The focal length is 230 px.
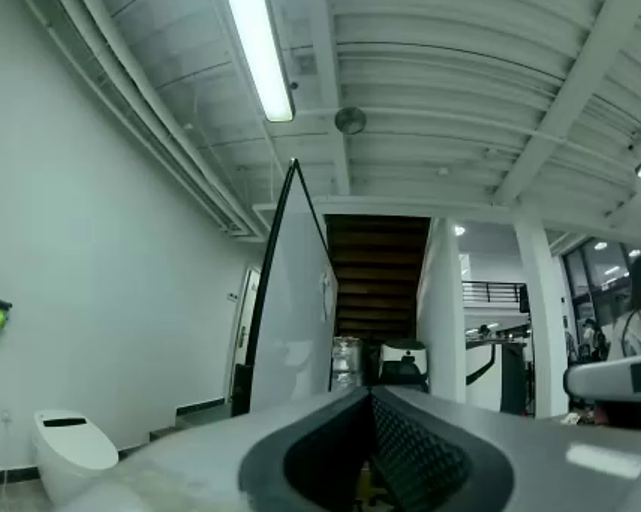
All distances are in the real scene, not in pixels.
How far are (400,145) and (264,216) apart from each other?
5.382 feet

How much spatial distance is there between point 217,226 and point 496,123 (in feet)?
9.873

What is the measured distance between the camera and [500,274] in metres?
3.196

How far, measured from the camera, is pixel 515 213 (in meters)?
1.816

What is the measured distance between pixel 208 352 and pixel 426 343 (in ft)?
8.878

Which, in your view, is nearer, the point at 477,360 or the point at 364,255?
the point at 477,360

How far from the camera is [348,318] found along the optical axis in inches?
127.96

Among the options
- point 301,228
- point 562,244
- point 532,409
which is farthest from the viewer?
point 562,244

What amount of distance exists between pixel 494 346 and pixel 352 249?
78.28 inches

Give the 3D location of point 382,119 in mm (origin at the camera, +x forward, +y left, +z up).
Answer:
(1583, -453, 1083)

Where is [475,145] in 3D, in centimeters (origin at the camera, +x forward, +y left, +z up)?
(156.2, -128.9, 97.8)

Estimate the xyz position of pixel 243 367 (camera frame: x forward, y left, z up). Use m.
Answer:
(0.417, 0.158, -0.218)

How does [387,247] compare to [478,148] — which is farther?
[387,247]

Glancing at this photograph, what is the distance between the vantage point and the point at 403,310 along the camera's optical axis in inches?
122.77

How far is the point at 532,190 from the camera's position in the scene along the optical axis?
1756 millimetres

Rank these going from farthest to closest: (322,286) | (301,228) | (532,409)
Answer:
(532,409), (322,286), (301,228)

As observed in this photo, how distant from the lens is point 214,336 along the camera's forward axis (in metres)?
2.722

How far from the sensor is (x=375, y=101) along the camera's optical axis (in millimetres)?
1471

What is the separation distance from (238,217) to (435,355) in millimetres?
2732

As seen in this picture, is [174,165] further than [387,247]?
No

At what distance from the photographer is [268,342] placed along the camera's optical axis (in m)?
0.516

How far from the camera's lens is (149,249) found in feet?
6.120

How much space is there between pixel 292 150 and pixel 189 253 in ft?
5.020
